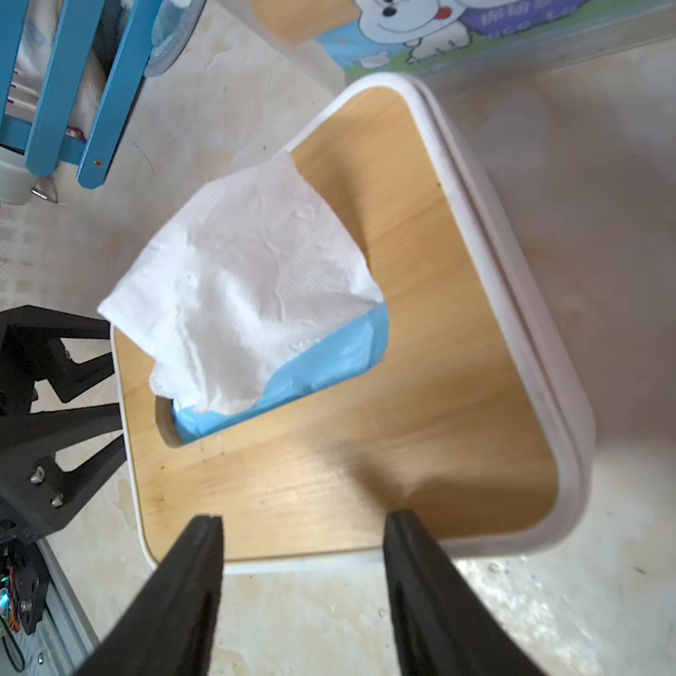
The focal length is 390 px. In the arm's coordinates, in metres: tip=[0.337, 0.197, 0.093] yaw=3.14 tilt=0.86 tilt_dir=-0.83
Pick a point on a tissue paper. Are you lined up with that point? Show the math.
Tissue paper: at (250, 277)
Spot straight below the gripper: (340, 522)
Error right in the image ≈ -0.016 m
Error up in the image ≈ 0.064 m
Image right, in the arm's axes = (cos(yaw), sin(yaw)) = (cos(3.14), sin(3.14)) = (-1.000, 0.002)
Image up, in the arm's axes = (-sin(yaw), cos(yaw)) = (-0.002, -1.000)
Move = error right × image right + error up × image up = -0.016 × (-1.000, 0.002) + 0.064 × (-0.002, -1.000) = (0.016, -0.064) m
New position = tip + move = (0.337, 0.197) + (0.016, -0.064) = (0.353, 0.133) m
Length of the move = √(0.016² + (-0.064)²) = 0.066 m
Lined up (within 0.02 m)? 0.066 ≥ 0.02, so no
